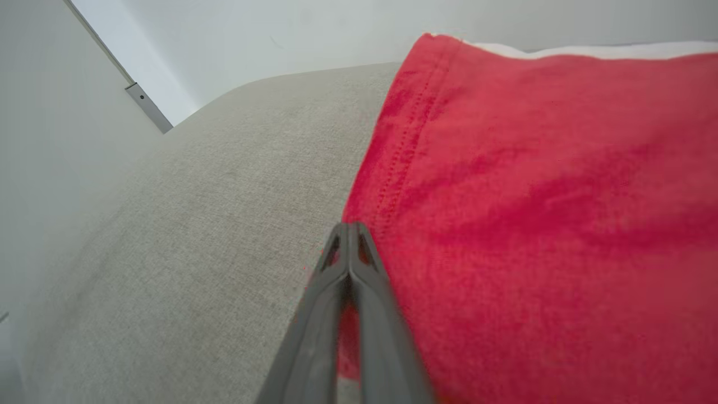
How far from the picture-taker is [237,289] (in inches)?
5.84

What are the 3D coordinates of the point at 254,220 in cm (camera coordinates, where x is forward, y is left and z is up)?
(17.9, 6.7, 0.2)

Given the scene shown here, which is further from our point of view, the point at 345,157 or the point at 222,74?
the point at 222,74

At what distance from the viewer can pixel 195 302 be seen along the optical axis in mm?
156

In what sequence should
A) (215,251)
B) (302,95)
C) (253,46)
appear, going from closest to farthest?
(215,251) < (302,95) < (253,46)

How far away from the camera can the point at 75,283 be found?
0.24 meters

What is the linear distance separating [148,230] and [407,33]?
495mm

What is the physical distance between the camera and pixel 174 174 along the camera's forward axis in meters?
0.30

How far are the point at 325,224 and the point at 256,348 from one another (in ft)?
0.22

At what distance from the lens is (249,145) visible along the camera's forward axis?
0.26 meters

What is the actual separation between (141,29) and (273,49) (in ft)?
1.72

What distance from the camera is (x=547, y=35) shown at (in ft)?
1.25

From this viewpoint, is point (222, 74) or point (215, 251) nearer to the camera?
point (215, 251)

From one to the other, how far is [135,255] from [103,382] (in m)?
0.11

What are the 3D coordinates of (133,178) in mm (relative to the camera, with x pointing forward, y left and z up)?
(378, 316, 64)

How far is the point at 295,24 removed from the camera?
0.56m

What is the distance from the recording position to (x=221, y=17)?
640 millimetres

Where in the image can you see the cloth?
[533,196]
